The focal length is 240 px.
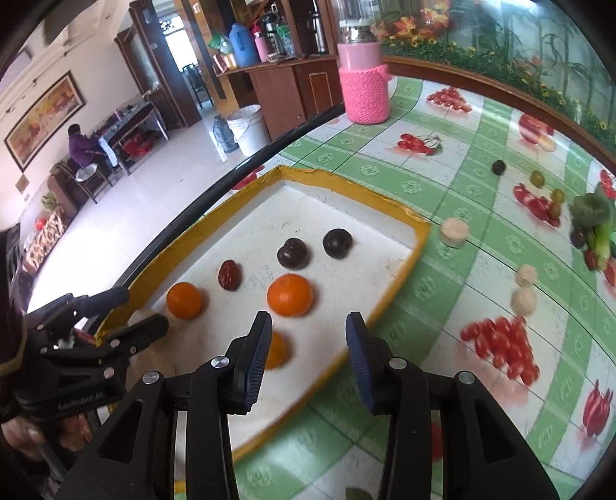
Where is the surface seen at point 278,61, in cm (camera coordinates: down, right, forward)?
(-114.4, -16.4, 103.1)

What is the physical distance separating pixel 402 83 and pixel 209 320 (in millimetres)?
547

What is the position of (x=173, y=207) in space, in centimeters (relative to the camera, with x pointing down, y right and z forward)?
(-40.2, -107.7, 167.2)

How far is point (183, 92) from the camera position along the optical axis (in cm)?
253.6

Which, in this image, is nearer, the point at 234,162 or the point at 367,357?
the point at 367,357

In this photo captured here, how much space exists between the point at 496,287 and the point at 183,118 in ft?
12.852

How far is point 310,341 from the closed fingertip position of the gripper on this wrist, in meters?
0.052

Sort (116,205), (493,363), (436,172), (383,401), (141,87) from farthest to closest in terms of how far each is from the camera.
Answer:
(141,87) > (116,205) > (436,172) > (493,363) > (383,401)

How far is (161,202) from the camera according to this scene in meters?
1.770

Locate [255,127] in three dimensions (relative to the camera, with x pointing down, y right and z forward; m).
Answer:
(-0.980, -0.384, 1.576)

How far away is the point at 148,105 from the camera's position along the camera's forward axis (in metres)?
2.255

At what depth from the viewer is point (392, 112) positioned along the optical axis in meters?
0.359

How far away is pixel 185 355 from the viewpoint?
182 mm

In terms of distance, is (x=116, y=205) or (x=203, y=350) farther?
(x=116, y=205)

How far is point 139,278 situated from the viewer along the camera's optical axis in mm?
197

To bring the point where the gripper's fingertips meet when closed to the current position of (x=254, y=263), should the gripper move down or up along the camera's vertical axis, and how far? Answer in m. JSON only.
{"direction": "up", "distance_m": 0.030}

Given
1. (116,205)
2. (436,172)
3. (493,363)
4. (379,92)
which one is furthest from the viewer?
(116,205)

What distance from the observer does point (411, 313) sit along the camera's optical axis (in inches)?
6.63

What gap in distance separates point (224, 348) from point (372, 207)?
17.6cm

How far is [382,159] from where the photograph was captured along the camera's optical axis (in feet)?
0.921

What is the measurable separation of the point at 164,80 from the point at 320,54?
2720mm

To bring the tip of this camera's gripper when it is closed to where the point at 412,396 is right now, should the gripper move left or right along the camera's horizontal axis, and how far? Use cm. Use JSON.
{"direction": "right", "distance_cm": 3.1}

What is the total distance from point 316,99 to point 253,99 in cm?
84.9

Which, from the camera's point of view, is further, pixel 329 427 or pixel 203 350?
pixel 203 350

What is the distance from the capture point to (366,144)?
30.8cm

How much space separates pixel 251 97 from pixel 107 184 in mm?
2699

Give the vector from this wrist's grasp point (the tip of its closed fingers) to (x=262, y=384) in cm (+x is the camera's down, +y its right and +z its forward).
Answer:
(6.1, -3.4, 3.0)
